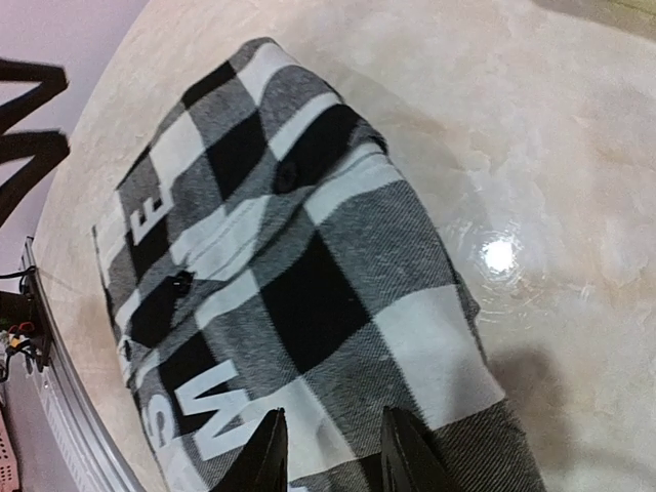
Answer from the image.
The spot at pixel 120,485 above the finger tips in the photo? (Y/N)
N
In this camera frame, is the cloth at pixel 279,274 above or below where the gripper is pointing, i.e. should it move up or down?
up
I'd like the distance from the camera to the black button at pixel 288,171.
approximately 0.139m
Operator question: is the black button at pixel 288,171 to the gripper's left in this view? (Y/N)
Y
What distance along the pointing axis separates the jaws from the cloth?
approximately 0.053m
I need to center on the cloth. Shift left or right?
left
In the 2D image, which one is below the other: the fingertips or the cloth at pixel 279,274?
the fingertips
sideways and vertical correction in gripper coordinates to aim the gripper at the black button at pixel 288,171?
left 0.017m, up 0.056m
